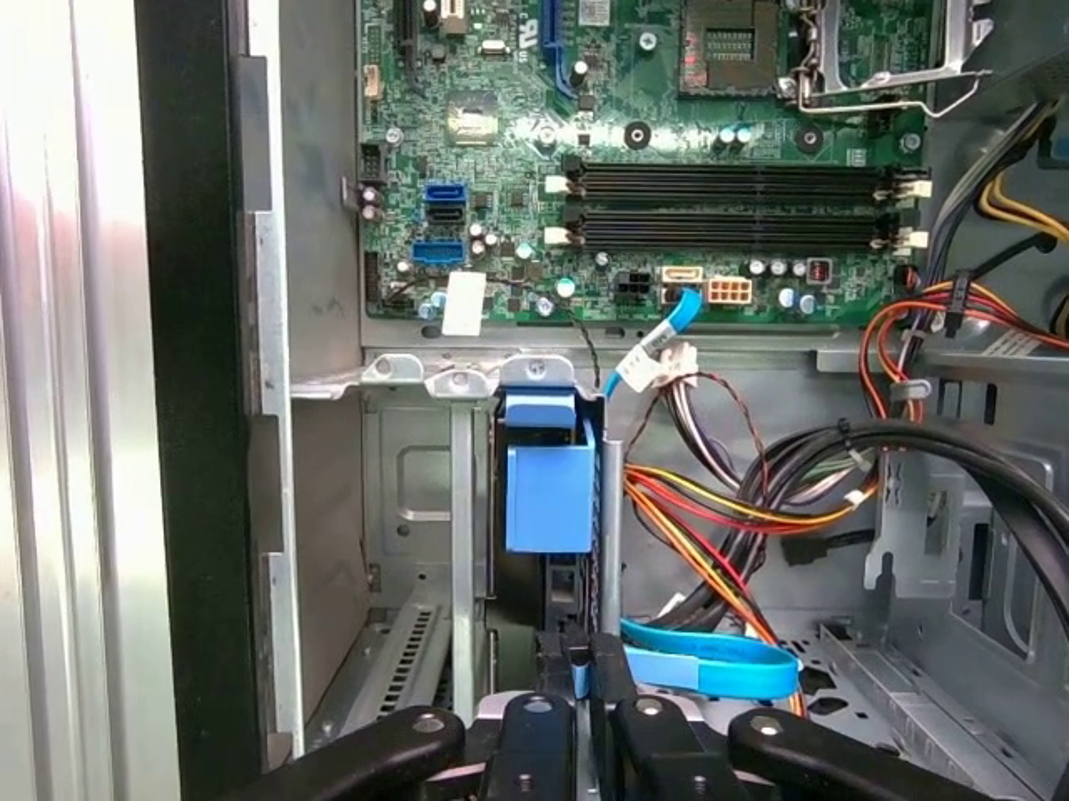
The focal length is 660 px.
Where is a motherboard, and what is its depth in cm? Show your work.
Location: (607, 157)
Edges: (359, 160), (920, 163)
Span in the image = sqrt((920 - 359)^2 + (163 - 160)^2) = 561 px
Actual span ≈ 24.2 cm
Depth = focal length * actual span / span in the image = 660 * 24.2 / 561 = 28.5 cm
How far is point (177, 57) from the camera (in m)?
0.13
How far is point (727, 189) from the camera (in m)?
0.28
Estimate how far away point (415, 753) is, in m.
0.10
